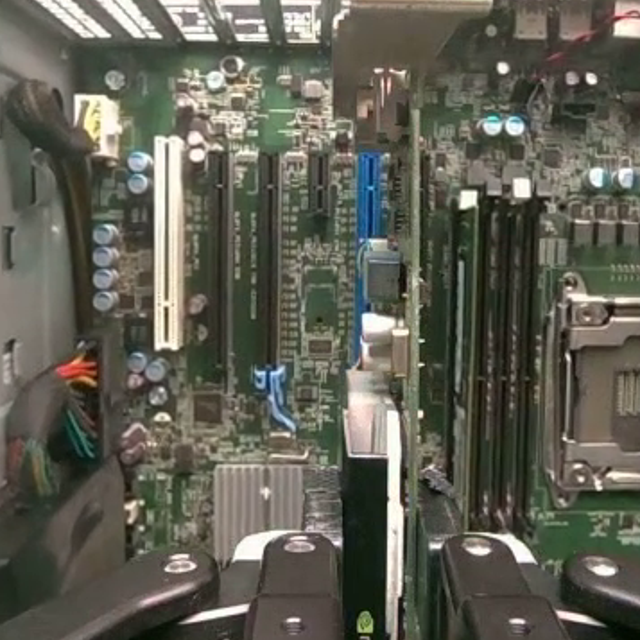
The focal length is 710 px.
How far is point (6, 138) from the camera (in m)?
0.234
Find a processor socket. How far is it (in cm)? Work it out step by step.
Position in the image: (628, 397)
Edge pixels: (629, 489), (632, 295)
Apparent span = √((632 - 629)² + (489 - 295)²) = 194 px
Physical span ≈ 8.4 cm
Distance = focal length · physical span / apparent span = 710 · 8.4 / 194 = 30.7 cm
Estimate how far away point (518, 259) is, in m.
0.298
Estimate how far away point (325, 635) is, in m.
0.082
